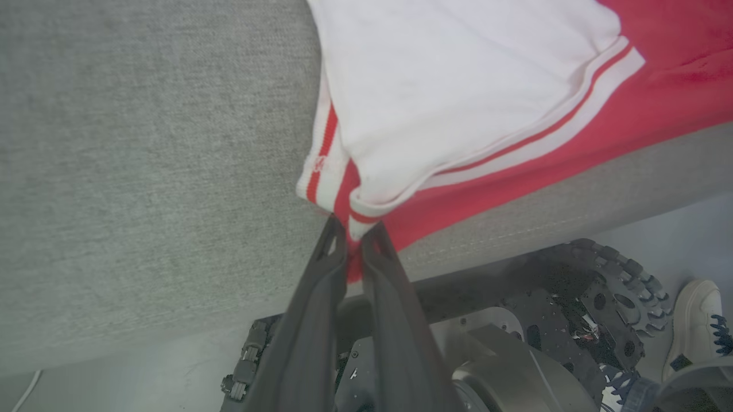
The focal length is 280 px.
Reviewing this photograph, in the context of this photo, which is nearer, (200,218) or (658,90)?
(200,218)

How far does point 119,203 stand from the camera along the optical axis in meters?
0.113

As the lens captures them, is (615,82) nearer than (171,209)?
No

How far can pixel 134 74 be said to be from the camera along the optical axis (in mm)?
107

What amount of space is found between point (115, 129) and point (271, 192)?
2.61 inches

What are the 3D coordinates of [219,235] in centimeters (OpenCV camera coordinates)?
(-6.5, 1.3, 12.5)

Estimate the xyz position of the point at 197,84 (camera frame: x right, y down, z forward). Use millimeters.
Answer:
(-69, -50, 112)

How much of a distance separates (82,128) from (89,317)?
0.086 m

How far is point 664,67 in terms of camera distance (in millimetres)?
149

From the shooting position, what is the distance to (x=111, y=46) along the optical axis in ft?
0.342

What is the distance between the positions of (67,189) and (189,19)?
0.279ft

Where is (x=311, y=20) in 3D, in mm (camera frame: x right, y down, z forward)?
(-24, -79, 116)

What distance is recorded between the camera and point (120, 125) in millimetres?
109

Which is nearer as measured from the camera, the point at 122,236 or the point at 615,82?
the point at 122,236

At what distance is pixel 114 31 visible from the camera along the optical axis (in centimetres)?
10.4

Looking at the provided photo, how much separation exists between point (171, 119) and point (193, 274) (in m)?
0.068

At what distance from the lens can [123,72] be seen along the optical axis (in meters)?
0.106

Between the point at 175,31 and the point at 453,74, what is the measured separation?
0.118 metres

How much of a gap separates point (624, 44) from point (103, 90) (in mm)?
252

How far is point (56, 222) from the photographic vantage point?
110 millimetres

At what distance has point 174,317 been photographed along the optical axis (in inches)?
5.25
